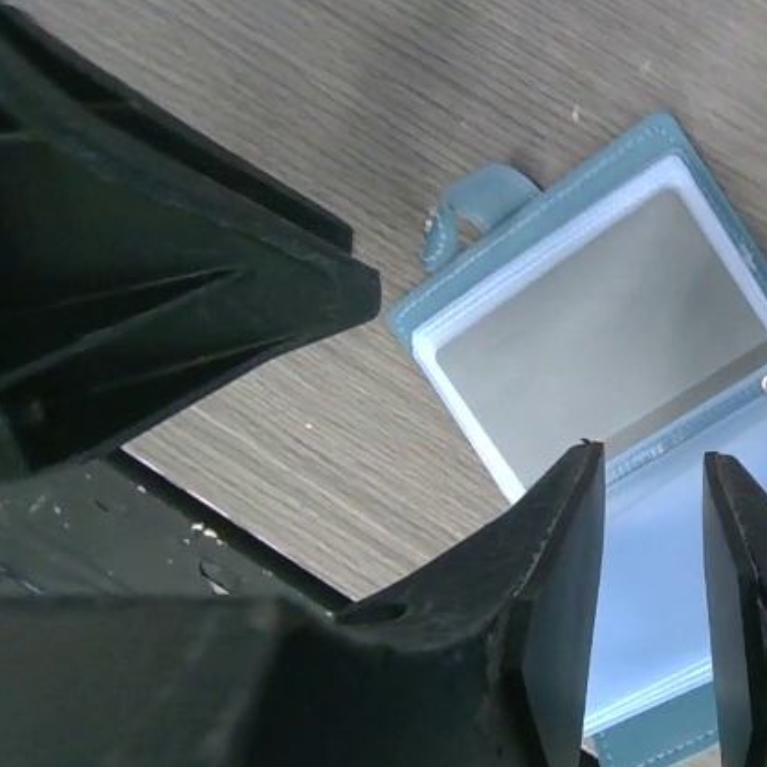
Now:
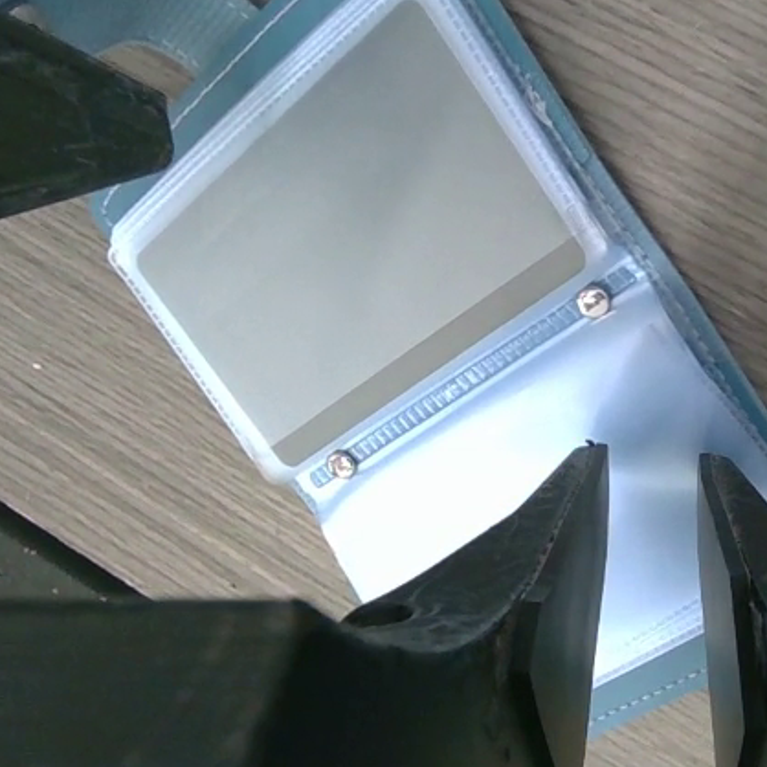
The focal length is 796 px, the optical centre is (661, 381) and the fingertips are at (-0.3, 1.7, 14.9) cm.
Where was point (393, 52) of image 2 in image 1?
[655, 221]
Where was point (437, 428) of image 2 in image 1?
[647, 473]
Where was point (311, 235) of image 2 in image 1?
[578, 337]
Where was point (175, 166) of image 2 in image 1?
[469, 290]
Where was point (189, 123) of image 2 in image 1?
[483, 262]
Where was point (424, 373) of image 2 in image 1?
[648, 433]
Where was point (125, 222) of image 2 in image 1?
[426, 327]
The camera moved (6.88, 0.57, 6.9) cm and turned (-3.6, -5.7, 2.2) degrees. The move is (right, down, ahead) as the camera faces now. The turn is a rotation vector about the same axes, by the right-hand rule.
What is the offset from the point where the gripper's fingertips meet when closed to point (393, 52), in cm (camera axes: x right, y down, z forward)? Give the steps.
In image 1: (655, 221)
Lens distortion: small
With the camera's turn undone = (655, 221) rotated by (3.6, 5.7, -2.2) degrees = (728, 166)
Shift in x = 728 - 393 = 335 px
Pixels from centre = 728 - 661 = 67 px
Depth = (focal length × move right - pixels from centre × move ahead) / shift = (796 × 6.88 - 67 × 6.9) / 335 = (5476.48 - 462.3) / 335 = 5014.18 / 335 = 15.0 cm
Right of the camera = (x - centre x) × depth / focal length = (393 - 661) × 15.0 / 796 = -5.1 cm
Down from the camera = (y - centre y) × depth / focal length = (52 - 381) × 15.0 / 796 = -6.2 cm
From the fingertips = (right, down, depth) - fingertips = (-5.1, -6.2, 15.0) - (-0.3, 1.7, 14.9) = (-4.8, -7.9, 0.1) cm
Between the fingers? no
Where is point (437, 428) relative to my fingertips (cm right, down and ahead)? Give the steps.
In image 1: (647, 473)
Lens distortion: small
With the camera's turn undone = (647, 473) rotated by (3.6, 5.7, -2.2) degrees = (729, 422)
Shift in x = 729 - 437 = 292 px
Pixels from centre = 729 - 661 = 68 px
Depth = (focal length × move right - pixels from centre × move ahead) / shift = (796 × 6.88 - 68 × 6.9) / 292 = (5476.48 - 469.2) / 292 = 5007.28 / 292 = 17.1 cm
Right of the camera = (x - centre x) × depth / focal length = (437 - 661) × 17.1 / 796 = -4.8 cm
Down from the camera = (y - centre y) × depth / focal length = (428 - 381) × 17.1 / 796 = 1.0 cm
From the fingertips = (right, down, depth) - fingertips = (-4.8, 1.0, 17.1) - (-0.3, 1.7, 14.9) = (-4.5, -0.7, 2.2) cm
Between the fingers? no
